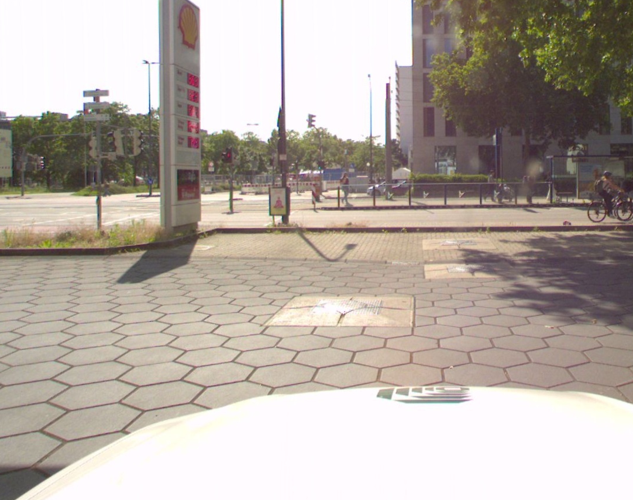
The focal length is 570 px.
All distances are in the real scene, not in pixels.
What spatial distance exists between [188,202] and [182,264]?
16.3ft

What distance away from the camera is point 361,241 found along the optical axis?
1324 cm

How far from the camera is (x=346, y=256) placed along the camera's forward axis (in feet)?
37.1

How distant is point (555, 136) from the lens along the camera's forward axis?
49778 mm

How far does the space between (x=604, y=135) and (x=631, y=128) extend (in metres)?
3.24

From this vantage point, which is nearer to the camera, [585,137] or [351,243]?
[351,243]

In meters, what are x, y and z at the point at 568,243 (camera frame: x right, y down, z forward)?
(5.51, -0.09, 11.68)

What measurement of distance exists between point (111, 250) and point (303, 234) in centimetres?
454

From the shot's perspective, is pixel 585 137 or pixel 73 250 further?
pixel 585 137

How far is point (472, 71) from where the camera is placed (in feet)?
146

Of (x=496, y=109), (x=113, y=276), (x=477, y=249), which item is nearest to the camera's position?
(x=113, y=276)

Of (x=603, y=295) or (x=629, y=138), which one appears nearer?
(x=603, y=295)

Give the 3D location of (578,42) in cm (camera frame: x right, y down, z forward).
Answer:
(670, -517, 1302)

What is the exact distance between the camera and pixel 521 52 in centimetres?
1981

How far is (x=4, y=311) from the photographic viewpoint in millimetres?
7377

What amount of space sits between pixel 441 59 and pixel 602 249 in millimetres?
44315

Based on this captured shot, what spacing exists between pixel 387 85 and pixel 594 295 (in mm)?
28863

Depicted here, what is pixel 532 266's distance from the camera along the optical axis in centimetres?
955

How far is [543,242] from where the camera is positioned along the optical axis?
1202 cm

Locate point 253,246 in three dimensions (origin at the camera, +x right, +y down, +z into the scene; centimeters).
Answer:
(-125, -12, 1278)

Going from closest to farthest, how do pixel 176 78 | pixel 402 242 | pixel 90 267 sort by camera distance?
pixel 90 267, pixel 402 242, pixel 176 78

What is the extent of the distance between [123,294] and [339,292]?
9.18 feet

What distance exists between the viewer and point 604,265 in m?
9.14
